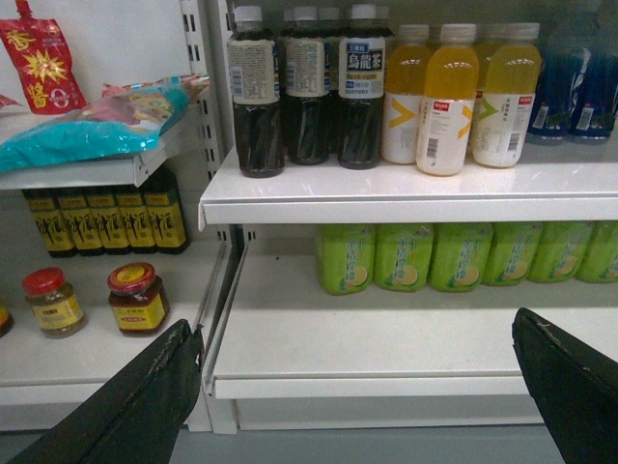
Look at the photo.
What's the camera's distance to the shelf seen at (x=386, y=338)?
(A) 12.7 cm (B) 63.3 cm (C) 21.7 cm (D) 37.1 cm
B

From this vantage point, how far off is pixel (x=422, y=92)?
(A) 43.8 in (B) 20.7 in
B

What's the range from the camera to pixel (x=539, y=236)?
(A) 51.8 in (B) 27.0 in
B

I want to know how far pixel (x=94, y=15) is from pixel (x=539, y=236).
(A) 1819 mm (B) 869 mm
B

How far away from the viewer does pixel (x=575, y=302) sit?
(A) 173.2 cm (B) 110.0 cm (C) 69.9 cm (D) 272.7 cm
C

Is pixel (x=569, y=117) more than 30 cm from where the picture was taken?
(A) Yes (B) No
A

